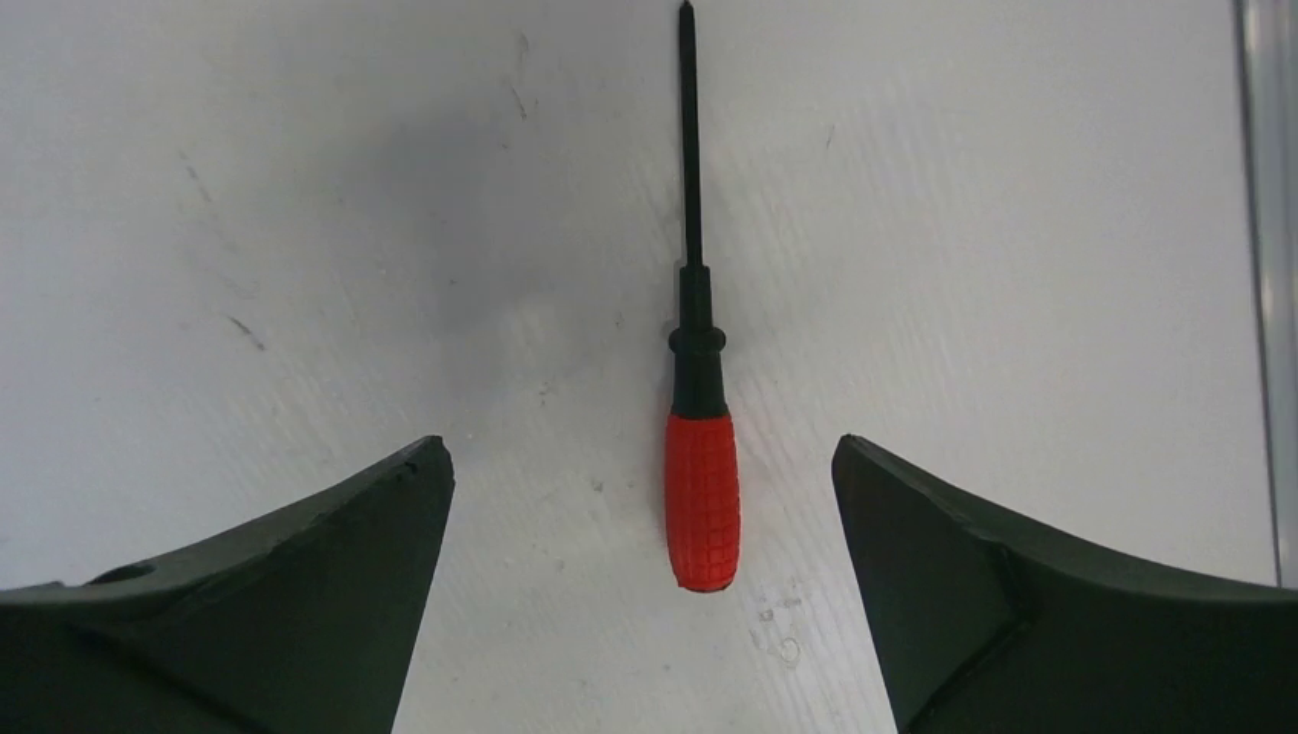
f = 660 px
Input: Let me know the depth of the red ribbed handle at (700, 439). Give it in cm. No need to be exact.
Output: Maybe 19 centimeters.
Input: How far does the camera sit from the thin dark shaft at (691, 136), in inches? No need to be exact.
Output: Roughly 7 inches from the viewpoint.
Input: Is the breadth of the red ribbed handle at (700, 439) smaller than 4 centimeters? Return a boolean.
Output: true
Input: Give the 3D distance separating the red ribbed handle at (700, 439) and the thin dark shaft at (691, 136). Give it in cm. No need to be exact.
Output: Looks like 8 centimeters.
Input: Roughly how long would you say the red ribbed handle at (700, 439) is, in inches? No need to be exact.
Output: Roughly 2 inches at its longest.
